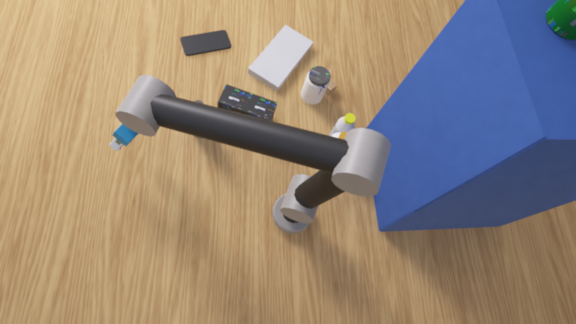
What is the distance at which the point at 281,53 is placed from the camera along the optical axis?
1297mm

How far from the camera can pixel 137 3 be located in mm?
1307

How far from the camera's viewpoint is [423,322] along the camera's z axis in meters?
1.07

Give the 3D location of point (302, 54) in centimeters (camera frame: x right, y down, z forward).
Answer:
(4.8, -35.6, 130.9)

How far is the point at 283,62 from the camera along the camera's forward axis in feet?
4.21

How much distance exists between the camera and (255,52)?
4.314 ft

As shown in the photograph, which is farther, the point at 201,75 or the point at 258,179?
the point at 201,75

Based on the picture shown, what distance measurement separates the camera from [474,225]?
3.877ft

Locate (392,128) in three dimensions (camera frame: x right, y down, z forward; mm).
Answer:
(281, -91, 1060)

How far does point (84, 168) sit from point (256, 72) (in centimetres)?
57.3

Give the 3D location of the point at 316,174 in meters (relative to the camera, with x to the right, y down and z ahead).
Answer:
(0.061, 0.027, 0.835)

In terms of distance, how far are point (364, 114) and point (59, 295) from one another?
995 mm

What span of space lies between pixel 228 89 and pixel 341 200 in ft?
1.52

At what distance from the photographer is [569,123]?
1.948 feet

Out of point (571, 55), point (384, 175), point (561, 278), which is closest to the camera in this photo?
point (571, 55)

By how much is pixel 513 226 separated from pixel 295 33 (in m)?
0.94

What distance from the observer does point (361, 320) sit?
1.05 m

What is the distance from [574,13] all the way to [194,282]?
0.96m

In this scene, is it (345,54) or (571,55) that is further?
(345,54)

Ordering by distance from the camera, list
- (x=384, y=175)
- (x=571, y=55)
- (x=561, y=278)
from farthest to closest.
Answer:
(x=561, y=278) > (x=384, y=175) > (x=571, y=55)

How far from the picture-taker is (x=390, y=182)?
3.524ft

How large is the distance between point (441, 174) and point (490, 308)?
54.7 centimetres

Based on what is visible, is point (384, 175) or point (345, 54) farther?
point (345, 54)
